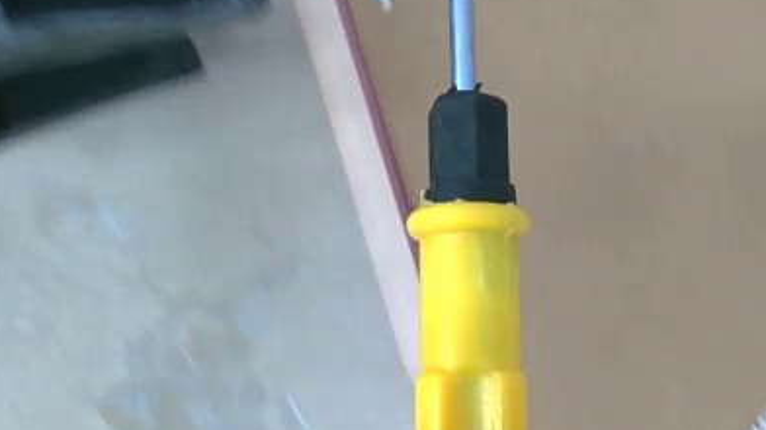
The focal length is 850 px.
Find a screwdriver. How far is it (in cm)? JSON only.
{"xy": [469, 225], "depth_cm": 12.7}
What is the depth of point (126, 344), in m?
0.351
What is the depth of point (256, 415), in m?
0.338
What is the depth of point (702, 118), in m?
0.276
